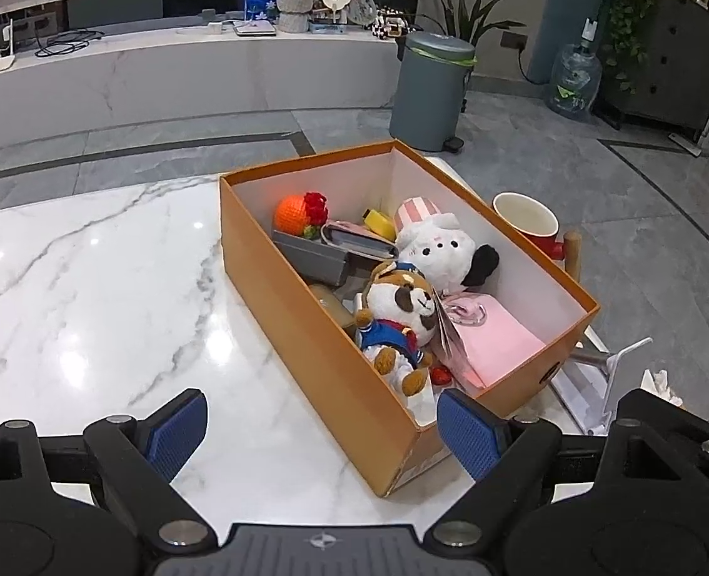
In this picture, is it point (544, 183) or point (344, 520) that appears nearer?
point (344, 520)

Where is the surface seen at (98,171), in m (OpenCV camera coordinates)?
(-0.802, -0.372, 1.286)

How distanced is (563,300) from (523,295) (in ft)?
0.15

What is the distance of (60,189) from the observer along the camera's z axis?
1.20m

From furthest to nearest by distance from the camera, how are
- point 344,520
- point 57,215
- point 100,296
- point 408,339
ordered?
point 57,215 → point 100,296 → point 408,339 → point 344,520

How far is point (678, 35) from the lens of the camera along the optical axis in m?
1.96

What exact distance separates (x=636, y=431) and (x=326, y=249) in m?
0.36

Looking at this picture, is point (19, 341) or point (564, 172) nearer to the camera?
point (19, 341)

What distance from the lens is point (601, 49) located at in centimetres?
213.8

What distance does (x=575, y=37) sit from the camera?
84.91 inches

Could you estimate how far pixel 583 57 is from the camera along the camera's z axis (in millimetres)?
2028

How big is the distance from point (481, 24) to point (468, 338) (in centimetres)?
183.1

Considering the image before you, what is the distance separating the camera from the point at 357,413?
315mm

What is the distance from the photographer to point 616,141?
2.17 m

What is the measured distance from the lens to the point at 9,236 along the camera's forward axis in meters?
0.47

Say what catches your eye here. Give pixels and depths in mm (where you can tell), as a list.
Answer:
- grey case (315,252): 425 mm
- red mug (527,224)
- orange ball (296,215): 450 mm
- striped hat (416,211): 462 mm
- grey bin (431,90): 1470 mm
- clear stand (603,381)

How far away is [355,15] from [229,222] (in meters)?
1.65

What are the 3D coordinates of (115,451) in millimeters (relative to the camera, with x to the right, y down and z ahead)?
(-46, 32, 79)
